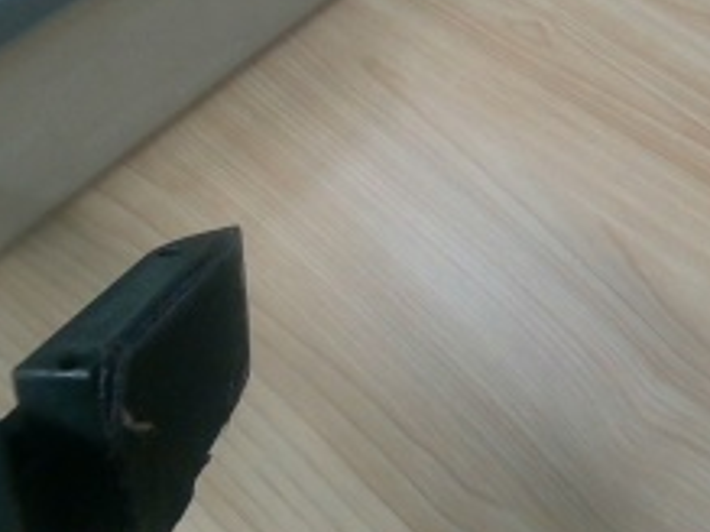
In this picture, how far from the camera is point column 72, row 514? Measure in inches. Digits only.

2.8

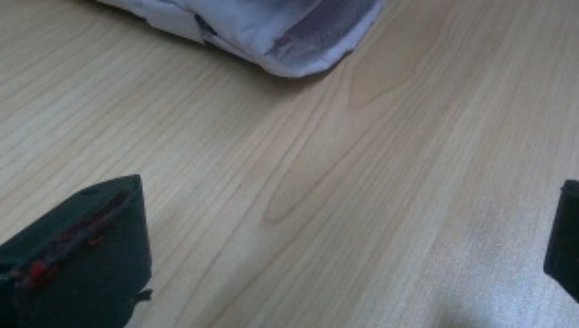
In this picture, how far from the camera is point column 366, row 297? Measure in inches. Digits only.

4.4

